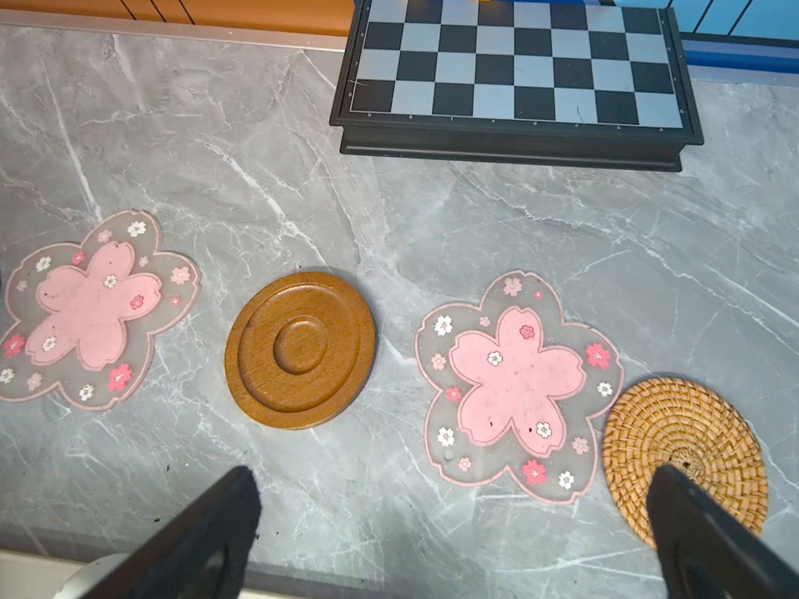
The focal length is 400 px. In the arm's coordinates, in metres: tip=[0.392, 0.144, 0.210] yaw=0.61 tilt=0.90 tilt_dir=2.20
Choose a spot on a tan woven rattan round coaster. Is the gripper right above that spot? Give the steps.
Tan woven rattan round coaster: at (672, 423)
Going straight down, the gripper lands at: (453, 466)
Gap right in the image ≈ 0.154 m
Gap up in the image ≈ 0.024 m
Image right, in the arm's axes = (cos(yaw), sin(yaw)) = (cos(0.61), sin(0.61)) = (0.820, 0.573)
Image up, in the arm's axes = (-sin(yaw), cos(yaw)) = (-0.573, 0.820)
Move = gap right * image right + gap up * image up = 0.154 * (0.820, 0.573) + 0.024 * (-0.573, 0.820) = (0.113, 0.108) m
Goal = tip + move = (0.392, 0.144) + (0.113, 0.108) = (0.505, 0.252) m
Length of the move = sqrt(0.113^2 + 0.108^2) = 0.156 m
Lined up (within 0.02 m)? 0.156 >= 0.02, so no
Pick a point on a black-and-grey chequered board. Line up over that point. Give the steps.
Black-and-grey chequered board: at (451, 58)
Going straight down, the gripper lands at: (453, 466)
Gap right in the image ≈ 0.000 m
Gap up in the image ≈ 0.319 m
Image right, in the arm's axes = (cos(yaw), sin(yaw)) = (cos(0.61), sin(0.61)) = (0.820, 0.573)
Image up, in the arm's axes = (-sin(yaw), cos(yaw)) = (-0.573, 0.820)
Move = gap right * image right + gap up * image up = 0.000 * (0.820, 0.573) + 0.319 * (-0.573, 0.820) = (-0.183, 0.262) m
Goal = tip + move = (0.392, 0.144) + (-0.183, 0.262) = (0.209, 0.406) m
Length of the move = sqrt((-0.183)^2 + 0.262^2) = 0.320 m
Already lined up (within 0.02 m)? 0.320 >= 0.02, so no
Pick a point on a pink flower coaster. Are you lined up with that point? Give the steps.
Pink flower coaster: at (96, 295)
Going straight down, the gripper lands at: (453, 466)
Gap right in the image ≈ -0.286 m
Gap up in the image ≈ 0.116 m
Image right, in the arm's axes = (cos(yaw), sin(yaw)) = (cos(0.61), sin(0.61)) = (0.820, 0.573)
Image up, in the arm's axes = (-sin(yaw), cos(yaw)) = (-0.573, 0.820)
Move = gap right * image right + gap up * image up = -0.286 * (0.820, 0.573) + 0.116 * (-0.573, 0.820) = (-0.301, -0.069) m
Goal = tip + move = (0.392, 0.144) + (-0.301, -0.069) = (0.091, 0.075) m
Length of the move = sqrt((-0.301)^2 + (-0.069)^2) = 0.309 m
Lined up (within 0.02 m)? 0.309 >= 0.02, so no
